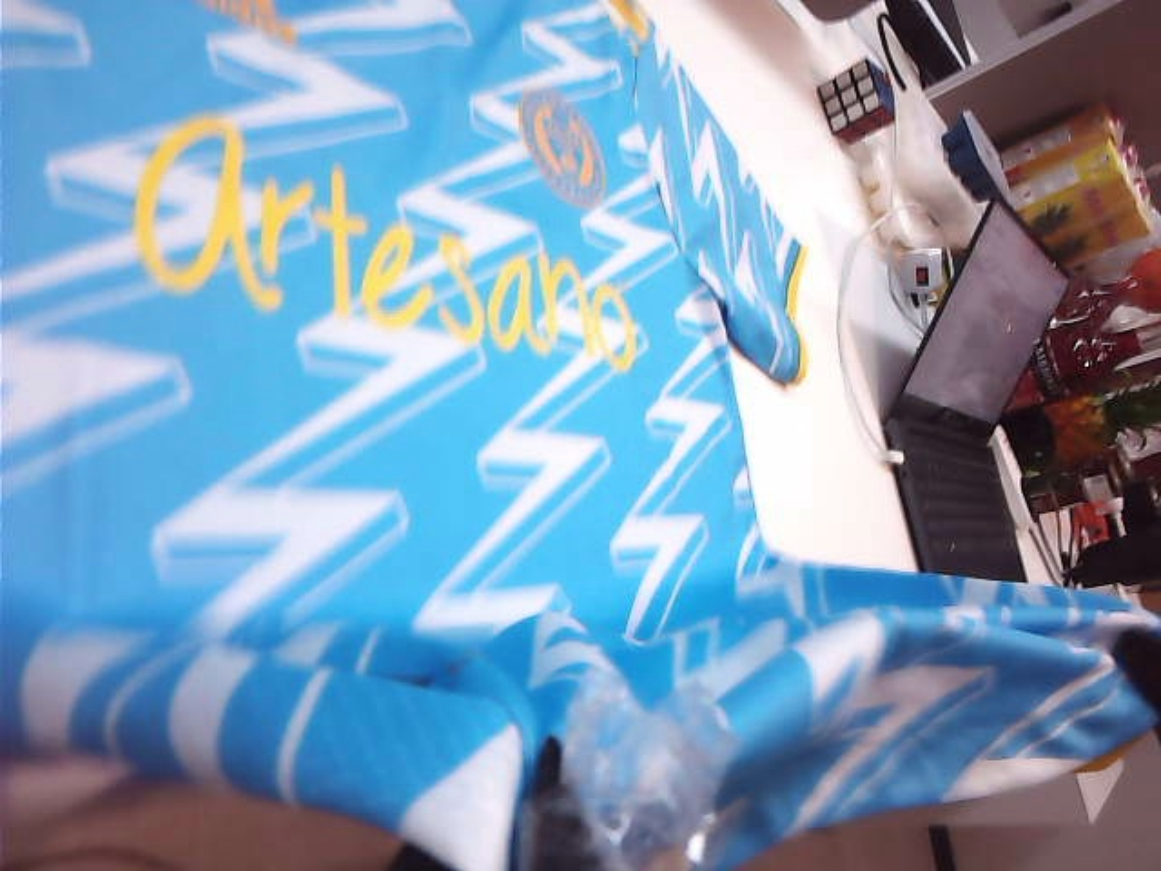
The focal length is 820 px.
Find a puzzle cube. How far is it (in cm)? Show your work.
Location: (853, 95)
Opposite edges: (845, 72), (873, 132)
Size in the image = √((873 − 845)² + (132 − 72)²) = 66 px
True size ≈ 7.0 cm
Depth = focal length × true size / size in the image = 820 × 7.0 / 66 = 87.0 cm
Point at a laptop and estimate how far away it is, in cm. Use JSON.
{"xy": [971, 363], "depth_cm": 81.7}
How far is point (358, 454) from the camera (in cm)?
31.5
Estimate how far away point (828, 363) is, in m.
0.72
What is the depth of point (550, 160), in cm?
46.3
